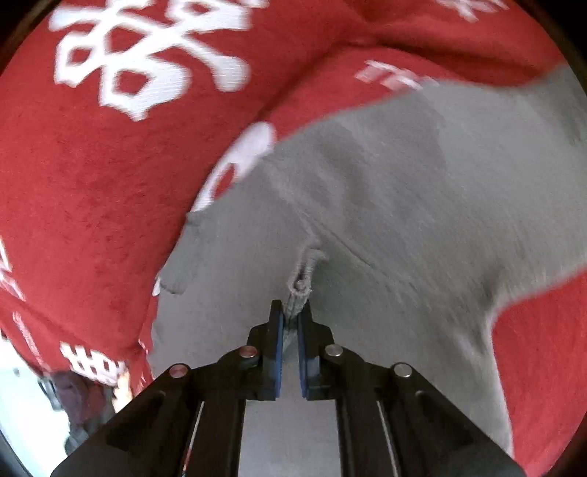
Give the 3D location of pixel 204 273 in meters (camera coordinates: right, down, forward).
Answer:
(-0.090, 0.027, 0.236)

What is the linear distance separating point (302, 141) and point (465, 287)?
0.160m

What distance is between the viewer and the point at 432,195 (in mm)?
116

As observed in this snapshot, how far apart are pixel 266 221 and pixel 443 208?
0.444 ft

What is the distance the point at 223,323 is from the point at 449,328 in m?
0.201

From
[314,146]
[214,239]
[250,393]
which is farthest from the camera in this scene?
[214,239]

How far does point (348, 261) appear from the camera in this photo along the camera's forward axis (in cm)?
14.7

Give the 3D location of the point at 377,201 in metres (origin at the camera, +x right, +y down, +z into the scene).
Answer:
(0.059, -0.031, 0.137)

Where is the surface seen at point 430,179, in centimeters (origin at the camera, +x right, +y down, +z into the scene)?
(9.0, -4.4, 11.7)

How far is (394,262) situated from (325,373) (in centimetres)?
8.5

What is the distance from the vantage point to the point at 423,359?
11.1 centimetres

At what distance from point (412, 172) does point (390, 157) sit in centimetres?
1.9

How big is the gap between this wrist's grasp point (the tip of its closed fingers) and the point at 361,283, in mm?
51

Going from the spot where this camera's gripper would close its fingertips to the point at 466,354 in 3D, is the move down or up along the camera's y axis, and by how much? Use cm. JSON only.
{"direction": "down", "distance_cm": 2.8}

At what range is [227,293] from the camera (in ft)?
0.703

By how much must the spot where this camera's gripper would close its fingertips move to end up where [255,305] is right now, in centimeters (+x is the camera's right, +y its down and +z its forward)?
(-2.8, 1.2, 6.3)

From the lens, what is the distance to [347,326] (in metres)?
0.144

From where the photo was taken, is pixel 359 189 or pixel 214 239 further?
pixel 214 239

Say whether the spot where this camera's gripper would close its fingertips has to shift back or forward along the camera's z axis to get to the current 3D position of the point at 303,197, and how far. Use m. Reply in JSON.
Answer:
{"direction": "forward", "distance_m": 0.039}

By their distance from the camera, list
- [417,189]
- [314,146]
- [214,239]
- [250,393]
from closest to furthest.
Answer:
[250,393] < [417,189] < [314,146] < [214,239]

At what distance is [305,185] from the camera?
0.168m

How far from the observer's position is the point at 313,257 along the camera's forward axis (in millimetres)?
159

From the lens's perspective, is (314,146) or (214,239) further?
(214,239)

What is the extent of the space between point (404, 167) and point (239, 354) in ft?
0.465

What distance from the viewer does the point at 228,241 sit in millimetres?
215

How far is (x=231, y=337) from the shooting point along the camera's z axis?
0.690 feet
